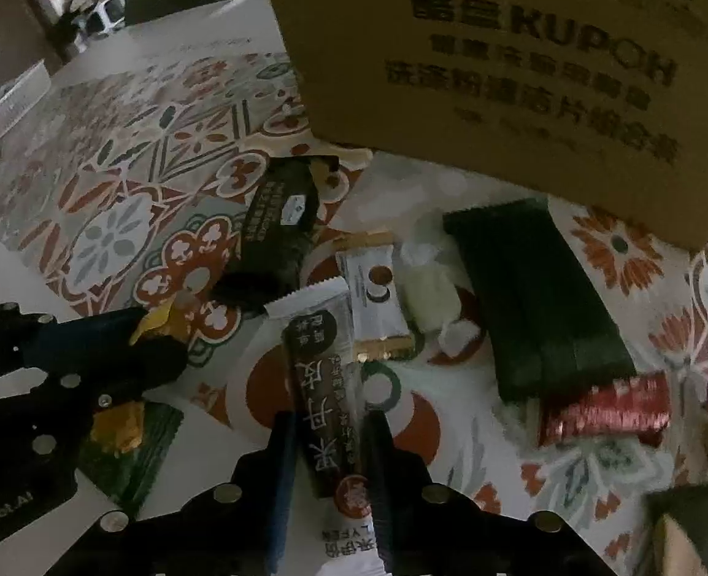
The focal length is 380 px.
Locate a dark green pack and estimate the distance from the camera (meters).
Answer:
(533, 297), 0.127 meters

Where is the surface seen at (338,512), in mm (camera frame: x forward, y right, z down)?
(105, -4, 71)

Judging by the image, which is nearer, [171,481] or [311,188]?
[171,481]

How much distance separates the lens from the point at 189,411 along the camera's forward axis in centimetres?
13.7

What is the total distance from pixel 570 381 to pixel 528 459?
0.101 ft

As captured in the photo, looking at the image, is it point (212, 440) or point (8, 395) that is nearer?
point (212, 440)

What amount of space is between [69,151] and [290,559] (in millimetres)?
421

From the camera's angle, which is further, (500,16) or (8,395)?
(8,395)

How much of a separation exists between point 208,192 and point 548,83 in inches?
7.29

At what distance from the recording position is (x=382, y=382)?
0.440 feet

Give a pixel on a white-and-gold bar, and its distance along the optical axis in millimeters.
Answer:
(373, 291), 144 millimeters

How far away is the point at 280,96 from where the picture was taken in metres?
0.257

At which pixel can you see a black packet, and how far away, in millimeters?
[281, 217], 169 millimeters

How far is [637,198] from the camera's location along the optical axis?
139mm

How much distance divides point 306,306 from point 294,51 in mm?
126

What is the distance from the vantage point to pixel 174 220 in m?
0.198

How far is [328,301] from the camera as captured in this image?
0.129 m

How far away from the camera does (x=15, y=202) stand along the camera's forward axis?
28.1 cm

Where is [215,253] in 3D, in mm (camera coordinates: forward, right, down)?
(180, -69, -18)

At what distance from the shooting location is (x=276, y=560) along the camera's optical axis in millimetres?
58

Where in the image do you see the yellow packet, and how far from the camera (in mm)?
(159, 322), 131 mm

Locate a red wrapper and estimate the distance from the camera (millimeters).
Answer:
(607, 408), 99 millimeters

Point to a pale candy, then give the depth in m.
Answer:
[429,291], 0.141 m
